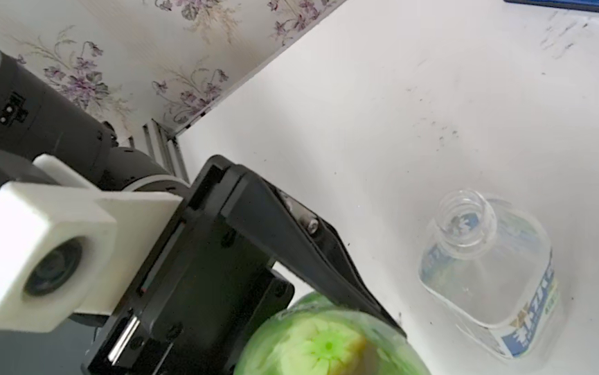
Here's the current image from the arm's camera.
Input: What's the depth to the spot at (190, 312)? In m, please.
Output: 0.194 m
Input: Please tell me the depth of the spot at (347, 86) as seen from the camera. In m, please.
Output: 0.585 m
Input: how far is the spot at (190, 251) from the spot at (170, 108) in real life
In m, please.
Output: 0.624 m
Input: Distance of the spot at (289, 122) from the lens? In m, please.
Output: 0.608 m
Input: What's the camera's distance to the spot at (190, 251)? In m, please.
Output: 0.188 m
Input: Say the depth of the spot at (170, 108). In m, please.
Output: 0.773 m
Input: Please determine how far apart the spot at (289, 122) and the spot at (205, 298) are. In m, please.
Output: 0.431 m
